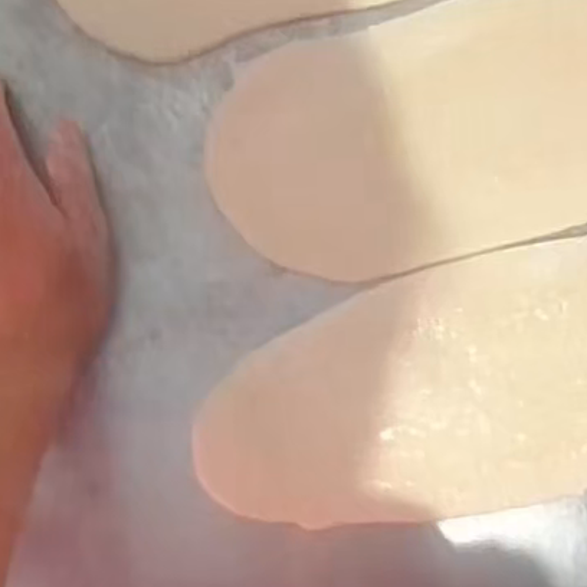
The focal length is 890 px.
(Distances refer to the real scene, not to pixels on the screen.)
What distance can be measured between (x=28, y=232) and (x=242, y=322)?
107 mm

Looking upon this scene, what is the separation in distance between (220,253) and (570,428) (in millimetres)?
188

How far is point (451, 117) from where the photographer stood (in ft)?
1.41

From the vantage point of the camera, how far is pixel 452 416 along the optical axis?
0.42 m

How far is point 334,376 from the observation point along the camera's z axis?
42.0 cm

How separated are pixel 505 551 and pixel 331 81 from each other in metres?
0.24

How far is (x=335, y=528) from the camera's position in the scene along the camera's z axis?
0.42m

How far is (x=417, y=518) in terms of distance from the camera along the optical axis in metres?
0.42

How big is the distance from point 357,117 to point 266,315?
107mm

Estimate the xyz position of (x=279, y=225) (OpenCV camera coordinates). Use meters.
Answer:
(-0.007, -0.033, 0.433)

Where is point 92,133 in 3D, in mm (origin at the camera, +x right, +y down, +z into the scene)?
(-98, -79, 437)

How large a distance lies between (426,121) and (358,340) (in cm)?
11.2

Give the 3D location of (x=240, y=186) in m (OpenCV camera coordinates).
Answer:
(-0.026, -0.053, 0.436)

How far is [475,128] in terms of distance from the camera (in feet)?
1.41

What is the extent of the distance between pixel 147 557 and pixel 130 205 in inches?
6.47

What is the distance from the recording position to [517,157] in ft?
1.41

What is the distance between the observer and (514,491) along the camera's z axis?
419 millimetres

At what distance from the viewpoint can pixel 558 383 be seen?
16.81 inches
